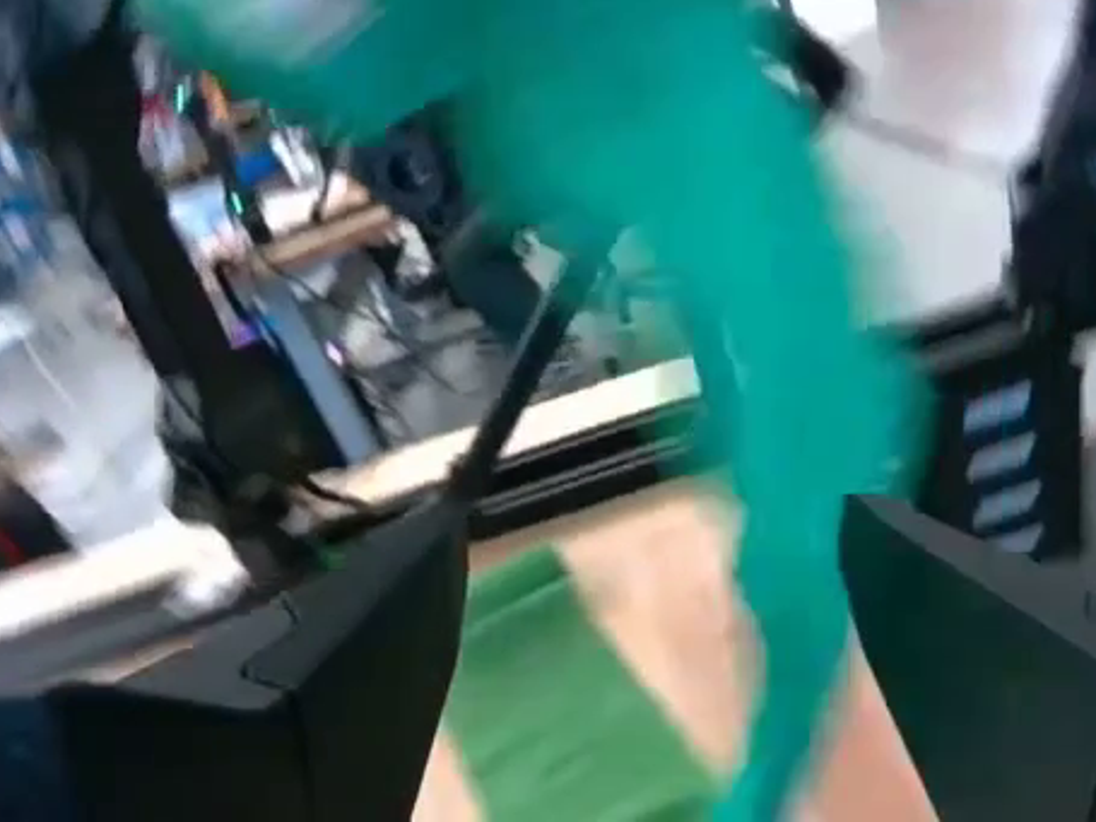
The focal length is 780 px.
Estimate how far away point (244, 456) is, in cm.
52.8
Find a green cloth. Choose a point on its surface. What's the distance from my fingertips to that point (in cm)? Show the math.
Where the fingertips would meet: pixel (655, 530), depth ≈ 11.0 cm
Green cloth: pixel (574, 753), depth ≈ 39.5 cm
Ahead = object depth − fingertip depth = 39.5 − 11.0 = 28.5 cm
Right of the fingertips ≈ -1.5 cm
Down from the fingertips ≈ 16.3 cm
Straight-line distance = √(ahead² + right² + down²) = √(28.5² + (-1.5)² + 16.3²) = 32.9 cm
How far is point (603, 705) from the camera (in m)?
0.41
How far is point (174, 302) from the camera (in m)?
0.48
